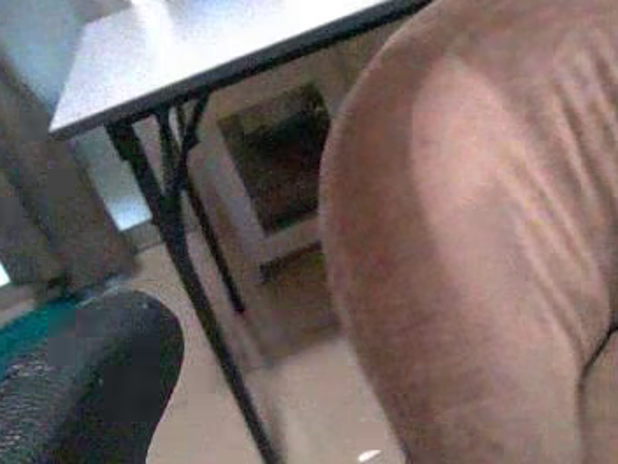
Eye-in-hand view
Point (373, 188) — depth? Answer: about 573 millimetres
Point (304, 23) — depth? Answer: about 825 millimetres
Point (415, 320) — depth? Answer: about 506 millimetres
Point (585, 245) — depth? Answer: about 680 millimetres
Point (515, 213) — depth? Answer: about 618 millimetres
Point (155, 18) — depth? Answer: about 1147 millimetres
